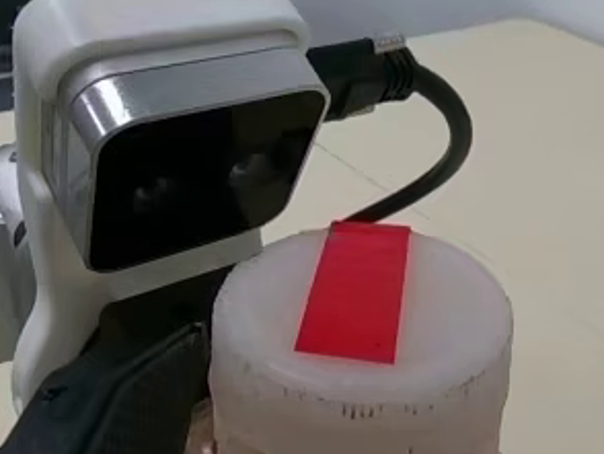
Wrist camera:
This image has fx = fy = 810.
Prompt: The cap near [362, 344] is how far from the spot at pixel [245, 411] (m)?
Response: My estimate is 0.017 meters.

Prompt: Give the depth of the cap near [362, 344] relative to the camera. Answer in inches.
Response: Roughly 4.1 inches from the viewpoint.

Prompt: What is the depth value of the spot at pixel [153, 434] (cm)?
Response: 8.5 centimeters or so.

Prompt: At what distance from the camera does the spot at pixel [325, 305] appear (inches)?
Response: Roughly 4.5 inches.

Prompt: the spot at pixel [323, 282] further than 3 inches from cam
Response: yes

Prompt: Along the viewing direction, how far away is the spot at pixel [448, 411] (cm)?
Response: Around 9.6 centimeters.

